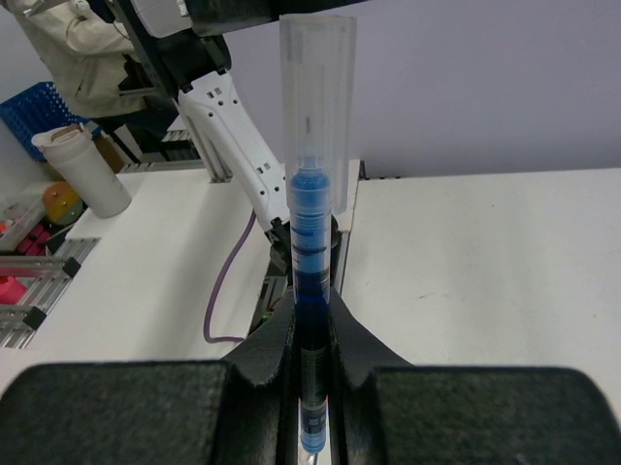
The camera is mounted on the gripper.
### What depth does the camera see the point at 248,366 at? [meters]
0.074m or so.

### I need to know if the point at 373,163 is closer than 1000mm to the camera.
yep

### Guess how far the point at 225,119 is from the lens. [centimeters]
Depth: 44.6cm.

